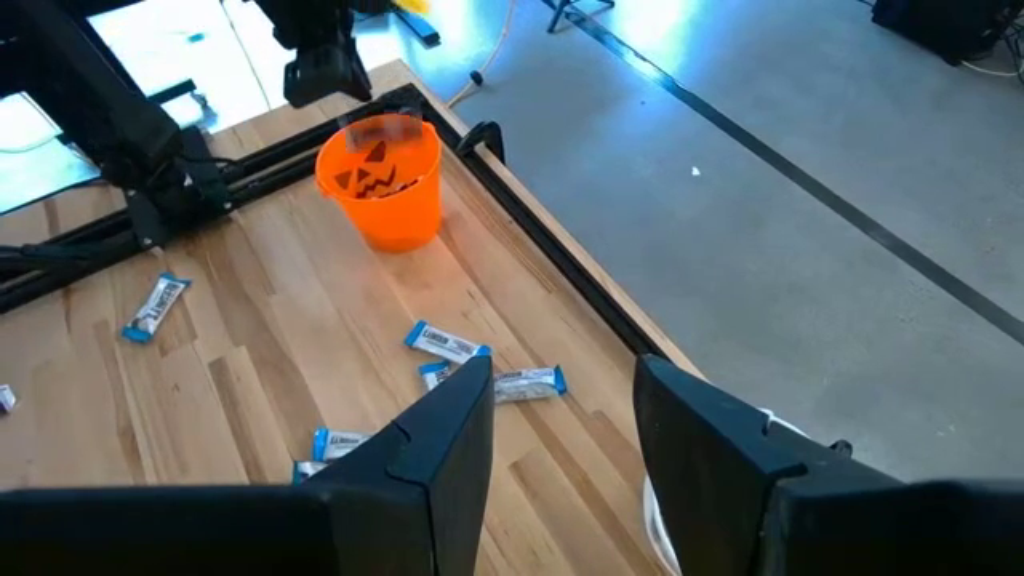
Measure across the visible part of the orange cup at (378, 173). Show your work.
Real span ≈ 16.7 cm
Edges: (378, 116), (378, 248)
Span in pixels = 248 − 116 = 132 px
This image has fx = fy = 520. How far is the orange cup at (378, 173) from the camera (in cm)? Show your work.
Distance = focal length × real span / span in pixels = 520 × 16.7 / 132 = 65.8 cm
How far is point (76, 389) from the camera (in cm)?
58.0
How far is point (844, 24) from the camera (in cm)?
242.8
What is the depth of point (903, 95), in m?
2.130
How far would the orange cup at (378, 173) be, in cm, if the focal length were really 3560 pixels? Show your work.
Distance = focal length × real span / span in pixels = 3560 × 16.7 / 132 = 450.4 cm
